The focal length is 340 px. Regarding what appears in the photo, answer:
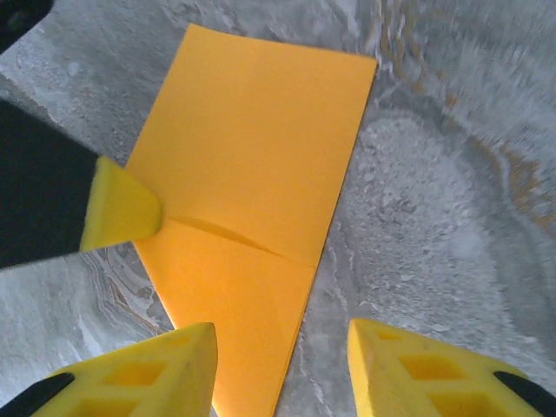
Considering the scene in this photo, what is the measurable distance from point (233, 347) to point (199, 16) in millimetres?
184

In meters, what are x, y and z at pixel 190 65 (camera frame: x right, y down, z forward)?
(-0.051, -0.083, 0.195)

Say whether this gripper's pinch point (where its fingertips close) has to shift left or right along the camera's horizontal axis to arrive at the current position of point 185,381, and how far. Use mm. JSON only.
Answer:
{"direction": "left", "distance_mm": 20}

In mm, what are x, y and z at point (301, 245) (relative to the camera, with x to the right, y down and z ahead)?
(10, 17, 157)

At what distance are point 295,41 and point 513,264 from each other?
0.142 metres

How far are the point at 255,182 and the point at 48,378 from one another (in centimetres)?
12.0

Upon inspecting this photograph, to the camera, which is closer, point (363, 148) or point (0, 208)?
point (0, 208)

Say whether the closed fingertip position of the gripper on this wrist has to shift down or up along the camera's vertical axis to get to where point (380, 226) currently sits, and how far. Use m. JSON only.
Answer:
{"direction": "up", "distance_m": 0.028}

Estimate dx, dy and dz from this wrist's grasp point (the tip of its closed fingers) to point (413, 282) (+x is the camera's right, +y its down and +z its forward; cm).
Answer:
(5.4, -0.5, 4.6)

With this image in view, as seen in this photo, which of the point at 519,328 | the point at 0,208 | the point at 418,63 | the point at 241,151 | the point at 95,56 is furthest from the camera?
the point at 95,56

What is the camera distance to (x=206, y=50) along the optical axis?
193 millimetres

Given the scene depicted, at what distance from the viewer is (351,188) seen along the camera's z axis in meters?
0.153

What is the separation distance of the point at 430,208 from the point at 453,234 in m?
0.014

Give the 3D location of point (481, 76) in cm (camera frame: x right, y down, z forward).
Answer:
(8.4, -5.5, 14.0)

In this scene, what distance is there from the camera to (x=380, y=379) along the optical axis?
0.067 m

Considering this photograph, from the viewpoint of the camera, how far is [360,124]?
0.510 ft

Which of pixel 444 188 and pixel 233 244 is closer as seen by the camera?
pixel 444 188

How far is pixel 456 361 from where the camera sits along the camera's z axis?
6.7 cm

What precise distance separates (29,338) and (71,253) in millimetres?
150

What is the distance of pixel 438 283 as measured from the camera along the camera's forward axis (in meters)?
0.136

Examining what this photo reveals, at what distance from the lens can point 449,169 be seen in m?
0.140

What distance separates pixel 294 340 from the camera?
153 millimetres

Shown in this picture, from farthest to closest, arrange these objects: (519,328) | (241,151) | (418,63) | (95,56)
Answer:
(95,56) → (241,151) → (418,63) → (519,328)

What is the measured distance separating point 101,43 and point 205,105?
0.338ft

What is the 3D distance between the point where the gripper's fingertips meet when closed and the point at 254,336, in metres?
0.070

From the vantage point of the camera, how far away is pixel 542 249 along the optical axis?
12.5 cm

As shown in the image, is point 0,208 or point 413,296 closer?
point 0,208
